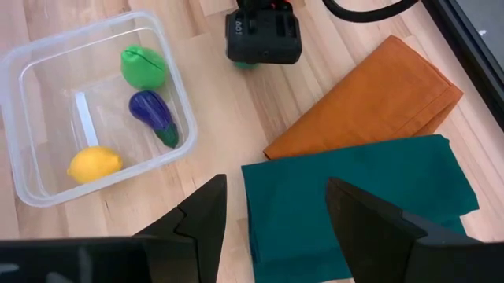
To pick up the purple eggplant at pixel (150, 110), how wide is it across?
29 mm.
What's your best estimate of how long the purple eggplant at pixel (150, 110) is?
65 mm.
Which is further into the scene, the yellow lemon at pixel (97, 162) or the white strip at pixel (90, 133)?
The white strip.
